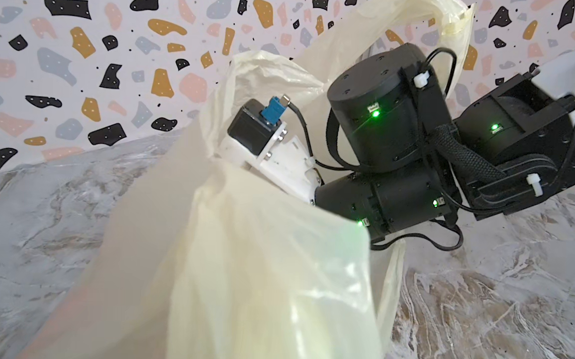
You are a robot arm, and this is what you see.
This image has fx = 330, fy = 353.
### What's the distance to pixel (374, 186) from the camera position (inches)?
~9 inches

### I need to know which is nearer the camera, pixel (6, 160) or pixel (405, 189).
pixel (405, 189)

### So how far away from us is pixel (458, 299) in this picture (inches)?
~16 inches

